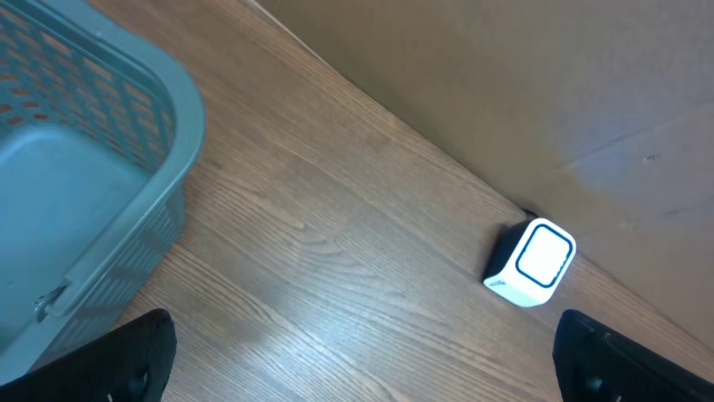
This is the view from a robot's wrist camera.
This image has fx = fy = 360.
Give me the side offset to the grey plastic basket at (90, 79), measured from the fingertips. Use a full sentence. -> Seen from the wrist camera, the grey plastic basket is offset from the fingertips by 0.23m left.
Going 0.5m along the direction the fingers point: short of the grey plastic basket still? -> no
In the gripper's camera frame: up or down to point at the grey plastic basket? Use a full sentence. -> In image space, the end effector points at the grey plastic basket after moving up.
